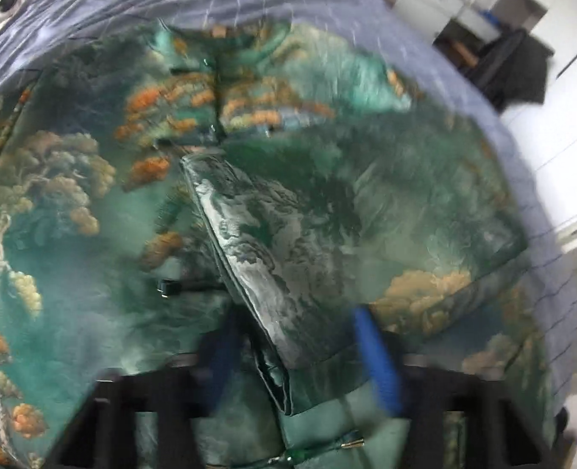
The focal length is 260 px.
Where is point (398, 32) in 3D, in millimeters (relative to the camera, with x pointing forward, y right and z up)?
(493, 282, 537)

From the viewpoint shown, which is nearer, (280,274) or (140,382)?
(140,382)

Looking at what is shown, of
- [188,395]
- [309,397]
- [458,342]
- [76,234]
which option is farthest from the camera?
[458,342]

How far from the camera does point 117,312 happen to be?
115mm

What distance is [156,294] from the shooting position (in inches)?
5.03

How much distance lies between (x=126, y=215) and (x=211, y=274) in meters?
0.067

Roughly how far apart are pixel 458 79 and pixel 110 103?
0.649 m

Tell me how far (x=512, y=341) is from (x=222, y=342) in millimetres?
254

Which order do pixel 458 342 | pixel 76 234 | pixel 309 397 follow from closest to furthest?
pixel 309 397, pixel 76 234, pixel 458 342

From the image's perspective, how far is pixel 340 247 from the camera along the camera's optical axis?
0.396 feet

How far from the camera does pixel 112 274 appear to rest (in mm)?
123

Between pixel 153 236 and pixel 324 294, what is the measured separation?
0.340 feet

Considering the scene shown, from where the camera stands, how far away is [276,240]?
11.2 centimetres

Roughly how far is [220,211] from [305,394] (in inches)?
3.40

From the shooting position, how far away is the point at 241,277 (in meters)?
0.100

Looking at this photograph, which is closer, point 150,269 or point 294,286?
point 294,286

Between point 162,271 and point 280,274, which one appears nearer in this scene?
point 280,274

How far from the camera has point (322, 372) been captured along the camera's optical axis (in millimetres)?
99

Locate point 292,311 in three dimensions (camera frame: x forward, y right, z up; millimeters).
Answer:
(100, 2, -30)

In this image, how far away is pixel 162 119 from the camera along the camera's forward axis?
0.179 m

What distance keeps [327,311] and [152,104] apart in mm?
208

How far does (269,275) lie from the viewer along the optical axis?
10.4cm

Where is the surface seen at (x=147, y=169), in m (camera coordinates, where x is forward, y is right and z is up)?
(0.158, -0.097, 0.045)
